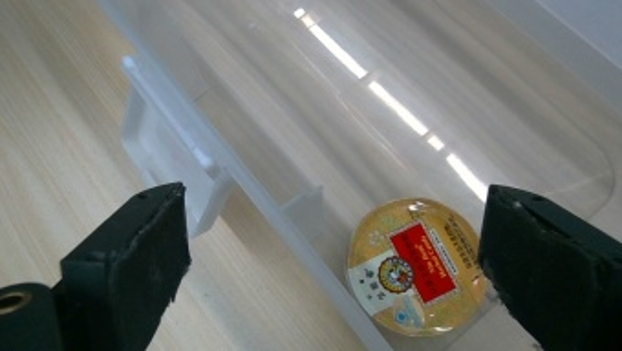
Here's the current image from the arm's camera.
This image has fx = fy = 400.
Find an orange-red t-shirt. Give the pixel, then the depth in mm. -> I can't answer that: there isn't an orange-red t-shirt in the photo.
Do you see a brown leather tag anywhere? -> No
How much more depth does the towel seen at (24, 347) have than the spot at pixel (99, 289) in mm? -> I can't find the towel in this picture.
